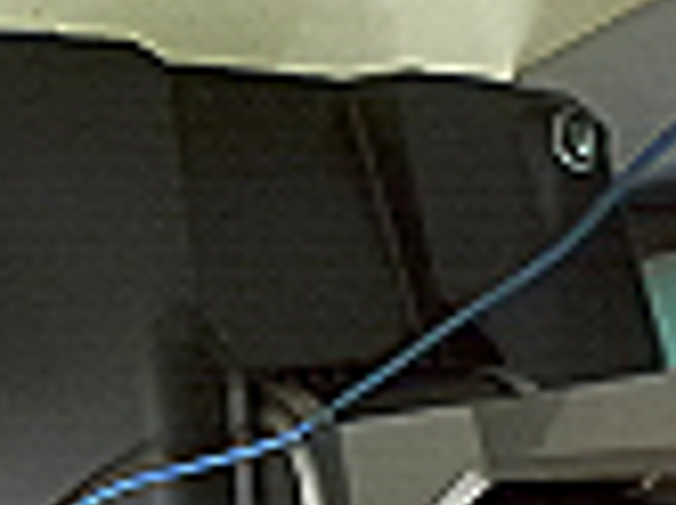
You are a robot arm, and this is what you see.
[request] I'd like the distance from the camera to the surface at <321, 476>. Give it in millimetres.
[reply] About 373 millimeters
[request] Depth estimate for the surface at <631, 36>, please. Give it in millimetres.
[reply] About 933 millimeters
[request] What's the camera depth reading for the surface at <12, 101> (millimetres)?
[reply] About 427 millimeters
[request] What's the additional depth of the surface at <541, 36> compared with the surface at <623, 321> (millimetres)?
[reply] About 475 millimeters
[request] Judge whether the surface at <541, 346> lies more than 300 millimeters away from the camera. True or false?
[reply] True
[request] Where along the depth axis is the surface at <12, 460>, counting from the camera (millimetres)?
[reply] About 375 millimeters
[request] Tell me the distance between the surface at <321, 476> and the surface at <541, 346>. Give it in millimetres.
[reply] About 290 millimeters
